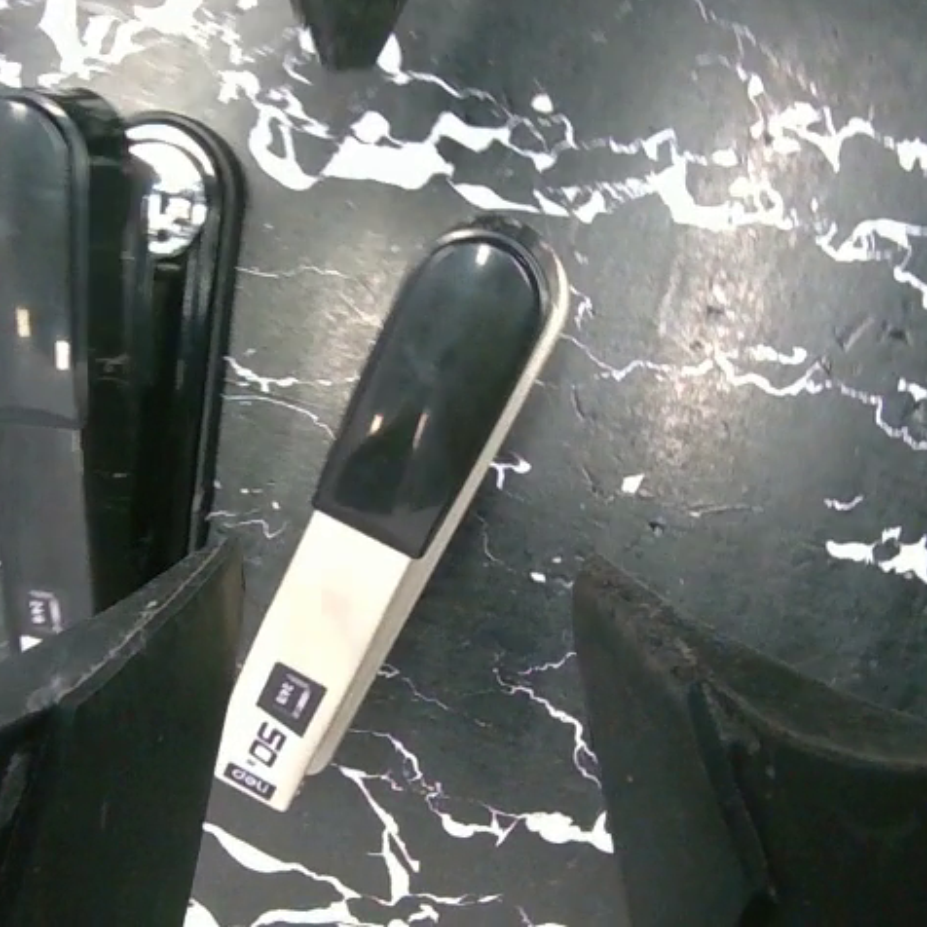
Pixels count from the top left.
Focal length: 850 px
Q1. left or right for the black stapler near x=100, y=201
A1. left

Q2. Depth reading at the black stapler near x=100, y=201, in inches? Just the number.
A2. 6.3

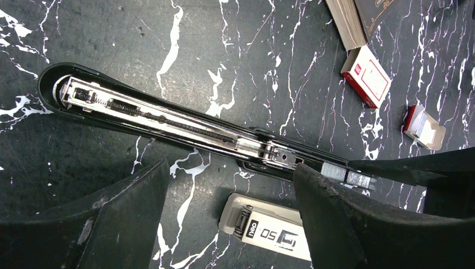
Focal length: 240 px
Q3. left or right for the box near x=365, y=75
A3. right

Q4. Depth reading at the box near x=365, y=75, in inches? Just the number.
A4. 10.0

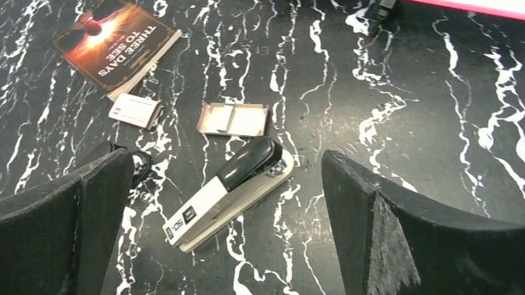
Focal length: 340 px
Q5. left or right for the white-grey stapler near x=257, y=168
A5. right

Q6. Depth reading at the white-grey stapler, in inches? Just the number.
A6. 12.6

